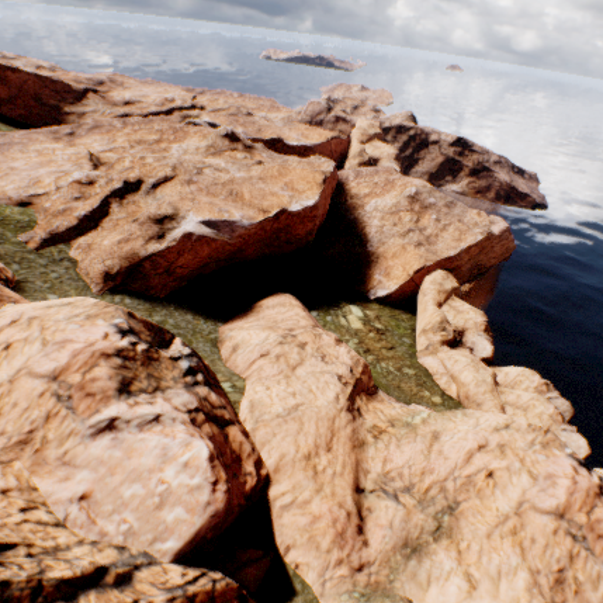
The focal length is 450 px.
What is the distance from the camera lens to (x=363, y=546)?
870 inches

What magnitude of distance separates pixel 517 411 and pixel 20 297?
37.1m

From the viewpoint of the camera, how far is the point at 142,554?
18.2 m

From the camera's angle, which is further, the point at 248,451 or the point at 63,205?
the point at 63,205

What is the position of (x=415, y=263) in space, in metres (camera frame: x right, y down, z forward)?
(13.12, -4.32, 50.07)

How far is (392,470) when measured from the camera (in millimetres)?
25529

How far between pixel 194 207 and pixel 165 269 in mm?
6720

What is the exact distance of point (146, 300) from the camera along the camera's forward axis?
37201 mm

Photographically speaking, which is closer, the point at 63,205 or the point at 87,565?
the point at 87,565

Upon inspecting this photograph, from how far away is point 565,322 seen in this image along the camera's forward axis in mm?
51590

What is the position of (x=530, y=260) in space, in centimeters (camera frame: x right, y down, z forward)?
(3473, -616, 6466)

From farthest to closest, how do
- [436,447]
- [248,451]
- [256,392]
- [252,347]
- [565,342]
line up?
1. [565,342]
2. [252,347]
3. [256,392]
4. [436,447]
5. [248,451]

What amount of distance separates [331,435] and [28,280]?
2487 cm

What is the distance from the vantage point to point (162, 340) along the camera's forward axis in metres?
28.1

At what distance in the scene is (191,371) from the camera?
81.0 ft

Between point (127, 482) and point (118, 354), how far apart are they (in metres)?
6.19

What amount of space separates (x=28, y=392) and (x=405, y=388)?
25.5m

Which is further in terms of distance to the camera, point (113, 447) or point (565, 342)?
point (565, 342)

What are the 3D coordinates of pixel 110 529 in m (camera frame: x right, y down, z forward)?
(-7.58, 9.18, 18.99)

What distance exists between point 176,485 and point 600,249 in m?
76.9

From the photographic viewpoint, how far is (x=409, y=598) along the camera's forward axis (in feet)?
66.3

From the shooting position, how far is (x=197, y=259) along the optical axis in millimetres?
38916

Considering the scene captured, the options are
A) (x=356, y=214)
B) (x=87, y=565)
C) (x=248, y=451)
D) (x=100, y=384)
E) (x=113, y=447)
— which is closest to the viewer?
(x=87, y=565)
